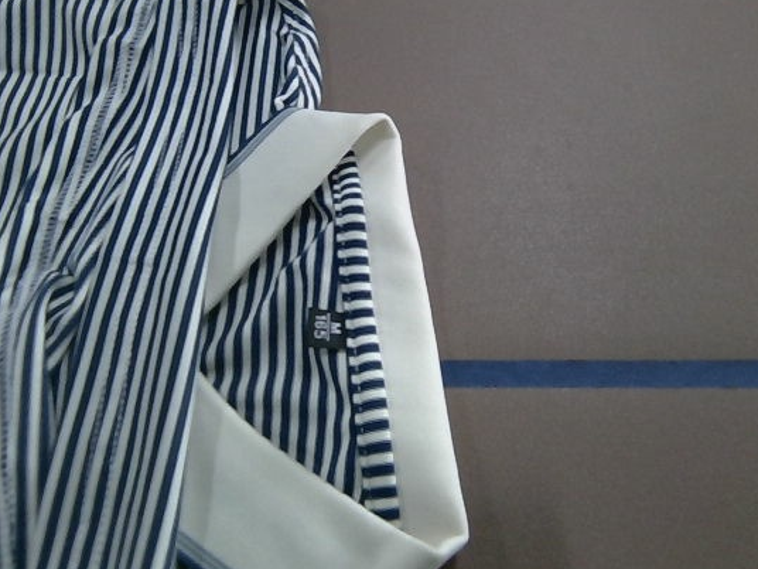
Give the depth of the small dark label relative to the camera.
222 millimetres.
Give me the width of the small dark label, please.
13 millimetres.
